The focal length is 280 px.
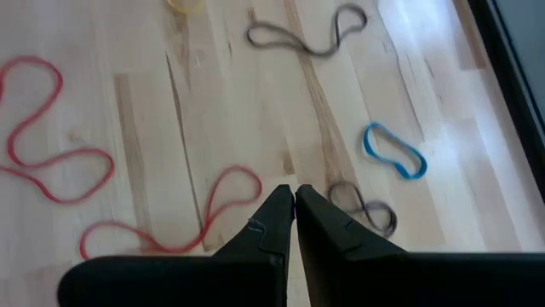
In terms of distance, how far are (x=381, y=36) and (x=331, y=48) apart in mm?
64

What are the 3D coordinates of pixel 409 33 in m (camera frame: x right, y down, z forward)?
(0.154, -0.132, 0.304)

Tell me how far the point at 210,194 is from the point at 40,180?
0.396 feet

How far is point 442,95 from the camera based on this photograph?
297 millimetres

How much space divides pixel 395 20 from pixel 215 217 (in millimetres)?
281

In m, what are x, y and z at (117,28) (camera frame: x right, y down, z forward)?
(-0.128, -0.105, 0.231)

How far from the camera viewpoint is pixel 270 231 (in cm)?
6.8

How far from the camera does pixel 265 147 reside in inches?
9.44

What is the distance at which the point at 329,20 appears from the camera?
28.2 centimetres

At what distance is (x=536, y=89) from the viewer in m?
0.309

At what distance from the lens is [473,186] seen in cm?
28.2

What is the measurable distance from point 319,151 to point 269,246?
196mm

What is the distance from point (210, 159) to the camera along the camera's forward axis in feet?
0.745

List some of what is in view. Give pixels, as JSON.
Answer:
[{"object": "red band", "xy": [176, 250]}]

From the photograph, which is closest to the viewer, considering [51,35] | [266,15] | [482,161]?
[51,35]

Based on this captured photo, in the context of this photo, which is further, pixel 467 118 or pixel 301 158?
pixel 467 118

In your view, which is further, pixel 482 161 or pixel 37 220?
pixel 482 161

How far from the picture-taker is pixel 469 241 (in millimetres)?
268
